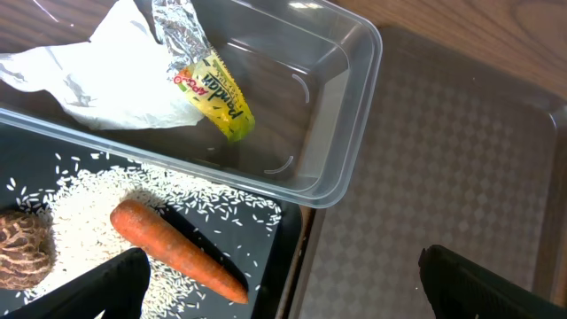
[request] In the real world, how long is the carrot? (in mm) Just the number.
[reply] 134
